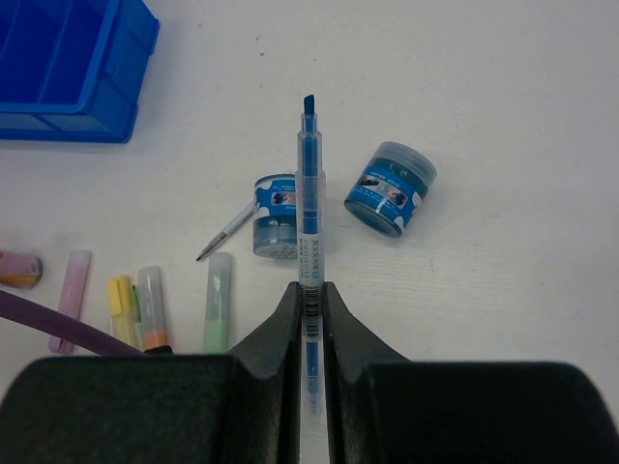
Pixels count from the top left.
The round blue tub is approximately 6 cm in width.
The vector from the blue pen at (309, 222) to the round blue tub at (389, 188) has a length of 22 cm.
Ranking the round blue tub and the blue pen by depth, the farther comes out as the round blue tub.
